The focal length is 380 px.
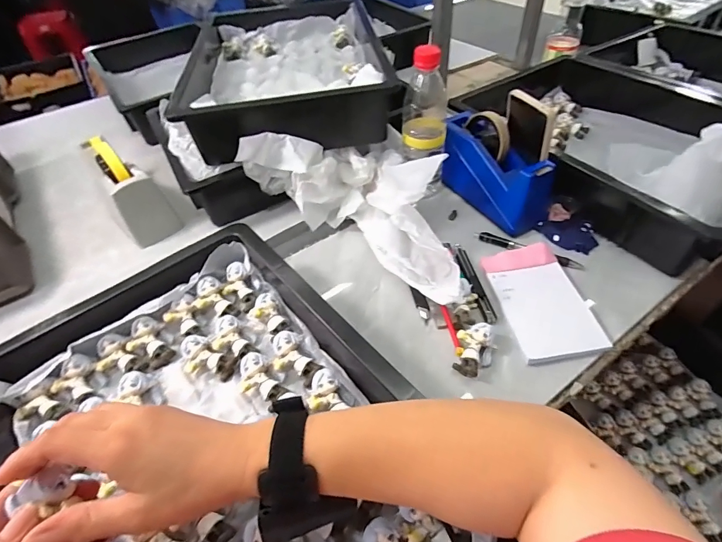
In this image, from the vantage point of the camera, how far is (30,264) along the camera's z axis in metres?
0.65

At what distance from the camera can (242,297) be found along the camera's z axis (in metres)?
0.46

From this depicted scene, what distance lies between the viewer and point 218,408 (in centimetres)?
38.6

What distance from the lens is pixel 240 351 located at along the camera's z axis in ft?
1.33

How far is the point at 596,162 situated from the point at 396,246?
1.209 feet

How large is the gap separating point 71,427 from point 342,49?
74.0cm

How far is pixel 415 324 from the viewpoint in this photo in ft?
1.50

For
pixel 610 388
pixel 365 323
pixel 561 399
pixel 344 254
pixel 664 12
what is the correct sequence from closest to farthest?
pixel 561 399 → pixel 365 323 → pixel 344 254 → pixel 610 388 → pixel 664 12

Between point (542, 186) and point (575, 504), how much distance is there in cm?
40.1

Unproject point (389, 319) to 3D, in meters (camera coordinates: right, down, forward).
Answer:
(0.036, 0.060, 0.467)

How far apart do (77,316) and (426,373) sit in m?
0.38

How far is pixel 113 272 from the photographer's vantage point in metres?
0.60

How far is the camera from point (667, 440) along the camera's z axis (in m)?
0.56

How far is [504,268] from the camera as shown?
493 millimetres

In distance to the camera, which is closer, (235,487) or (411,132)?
(235,487)

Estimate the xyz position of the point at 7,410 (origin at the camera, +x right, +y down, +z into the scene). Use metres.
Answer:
(-0.355, 0.141, 0.394)

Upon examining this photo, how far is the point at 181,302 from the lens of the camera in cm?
44.9

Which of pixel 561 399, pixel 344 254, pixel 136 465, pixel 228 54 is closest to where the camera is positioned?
pixel 136 465

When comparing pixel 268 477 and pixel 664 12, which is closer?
pixel 268 477

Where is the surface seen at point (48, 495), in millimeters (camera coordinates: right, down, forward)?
(-192, 139, 241)

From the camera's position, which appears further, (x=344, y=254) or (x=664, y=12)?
(x=664, y=12)

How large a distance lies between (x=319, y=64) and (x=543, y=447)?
27.09 inches

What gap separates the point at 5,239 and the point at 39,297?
11.6 centimetres
